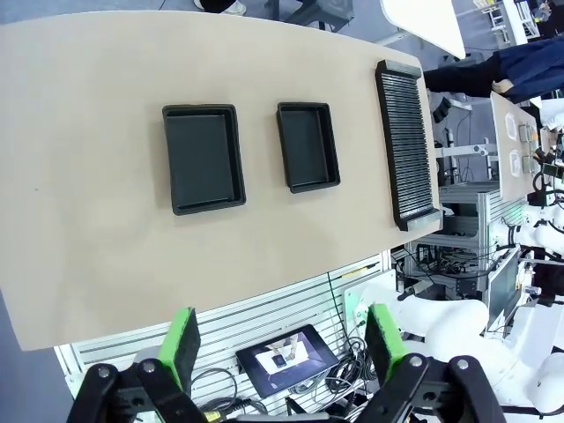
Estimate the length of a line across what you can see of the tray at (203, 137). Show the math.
Physical size ~ 19.1 cm
Edges: (198, 105), (209, 210)
Apparent size = sqrt((209 - 198)**2 + (210 - 105)**2) = 106 px
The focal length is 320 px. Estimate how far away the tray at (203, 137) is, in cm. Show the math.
Depth = focal length * physical size / apparent size = 320 * 19.1 / 106 = 57.7 cm
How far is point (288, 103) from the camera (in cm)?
62.6
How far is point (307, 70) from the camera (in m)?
0.69
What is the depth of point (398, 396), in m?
0.08
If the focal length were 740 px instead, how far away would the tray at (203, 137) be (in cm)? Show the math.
Depth = focal length * physical size / apparent size = 740 * 19.1 / 106 = 133.3 cm
